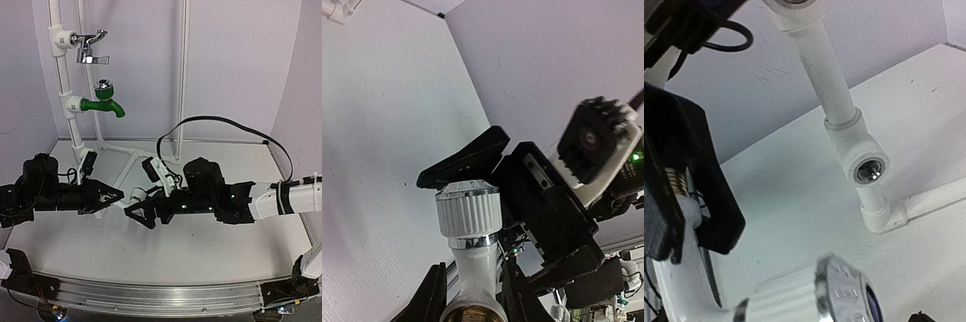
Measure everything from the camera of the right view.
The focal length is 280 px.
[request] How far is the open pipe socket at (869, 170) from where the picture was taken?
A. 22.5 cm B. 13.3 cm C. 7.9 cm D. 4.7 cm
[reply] A.
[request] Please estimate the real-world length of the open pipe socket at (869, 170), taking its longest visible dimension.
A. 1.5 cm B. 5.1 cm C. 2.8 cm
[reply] C.
